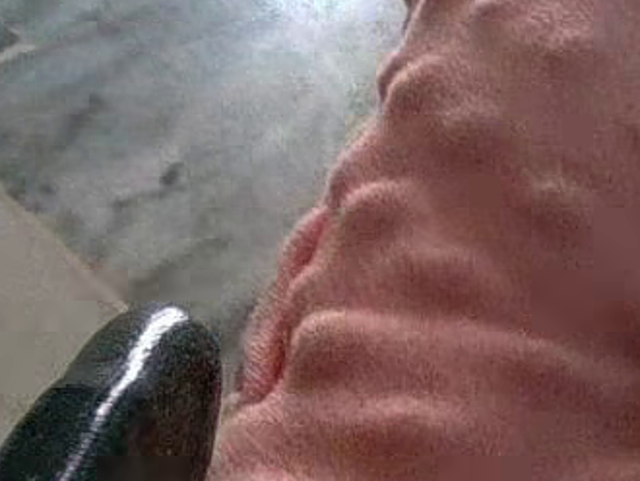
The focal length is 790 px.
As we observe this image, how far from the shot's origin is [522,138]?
112 millimetres

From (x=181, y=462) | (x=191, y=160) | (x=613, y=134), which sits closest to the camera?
(x=181, y=462)

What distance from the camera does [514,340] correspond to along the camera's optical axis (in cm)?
9.7

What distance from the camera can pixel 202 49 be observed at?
685 millimetres

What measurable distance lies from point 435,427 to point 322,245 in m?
0.04

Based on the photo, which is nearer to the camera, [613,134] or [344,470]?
[344,470]

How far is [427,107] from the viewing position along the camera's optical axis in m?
0.12

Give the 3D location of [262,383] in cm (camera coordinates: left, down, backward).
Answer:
(0.8, 1.9, -10.8)

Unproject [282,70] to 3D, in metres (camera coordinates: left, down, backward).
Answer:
(0.030, -0.140, -0.685)

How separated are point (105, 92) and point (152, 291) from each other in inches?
7.34

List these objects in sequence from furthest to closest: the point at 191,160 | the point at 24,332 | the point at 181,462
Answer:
the point at 191,160 > the point at 24,332 > the point at 181,462

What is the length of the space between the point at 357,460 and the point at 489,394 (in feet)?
0.06

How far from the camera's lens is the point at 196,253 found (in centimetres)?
55.3

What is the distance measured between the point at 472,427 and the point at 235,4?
68.4 centimetres

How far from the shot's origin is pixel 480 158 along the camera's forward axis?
111 mm

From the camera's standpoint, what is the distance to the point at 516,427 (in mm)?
89

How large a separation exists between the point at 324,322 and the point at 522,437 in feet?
0.10

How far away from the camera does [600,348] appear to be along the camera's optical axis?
97 millimetres

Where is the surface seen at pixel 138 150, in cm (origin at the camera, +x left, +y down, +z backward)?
(12.9, -6.4, -60.3)

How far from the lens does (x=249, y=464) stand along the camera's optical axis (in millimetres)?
90

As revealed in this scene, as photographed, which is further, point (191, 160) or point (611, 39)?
point (191, 160)

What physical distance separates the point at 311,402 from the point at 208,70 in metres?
0.60
